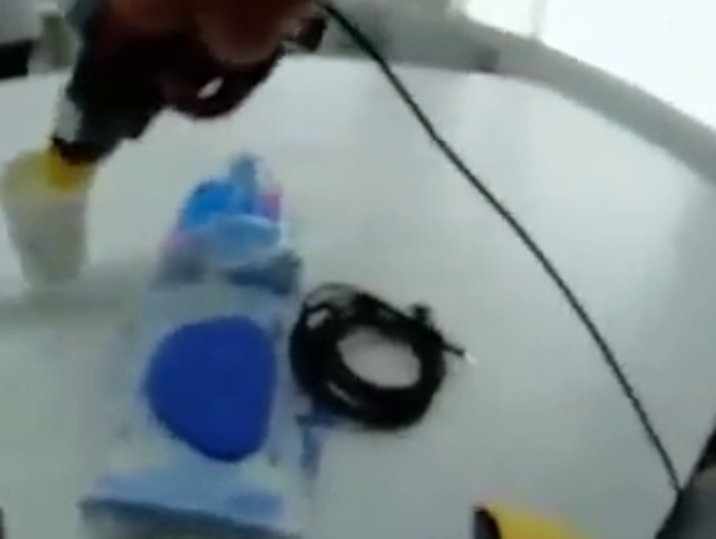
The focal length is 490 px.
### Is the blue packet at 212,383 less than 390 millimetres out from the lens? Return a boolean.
True

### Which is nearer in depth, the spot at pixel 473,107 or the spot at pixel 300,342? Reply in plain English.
The spot at pixel 300,342 is closer to the camera.

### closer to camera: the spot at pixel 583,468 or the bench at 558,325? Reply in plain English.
Looks like the spot at pixel 583,468.

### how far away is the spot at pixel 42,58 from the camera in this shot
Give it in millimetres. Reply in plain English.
Estimated at 2438 millimetres.

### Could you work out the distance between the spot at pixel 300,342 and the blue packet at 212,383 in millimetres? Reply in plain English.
~62 millimetres

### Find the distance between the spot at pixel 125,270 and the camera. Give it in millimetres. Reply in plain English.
The camera is 350 millimetres from the spot at pixel 125,270.

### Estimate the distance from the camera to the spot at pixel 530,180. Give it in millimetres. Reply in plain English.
Estimated at 750 millimetres.

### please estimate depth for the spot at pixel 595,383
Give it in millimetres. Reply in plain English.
Roughly 368 millimetres.

